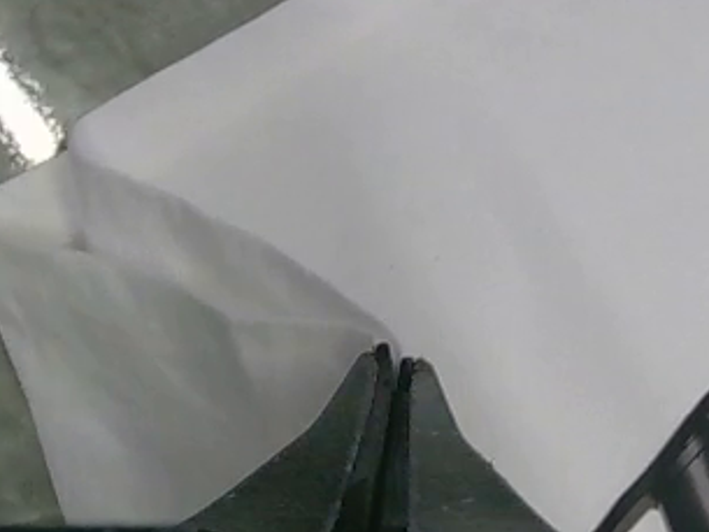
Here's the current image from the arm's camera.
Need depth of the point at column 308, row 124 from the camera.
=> ~27.1 centimeters
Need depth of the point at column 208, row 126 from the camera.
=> ~26.1 centimeters
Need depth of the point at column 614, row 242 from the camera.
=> ~31.3 centimeters
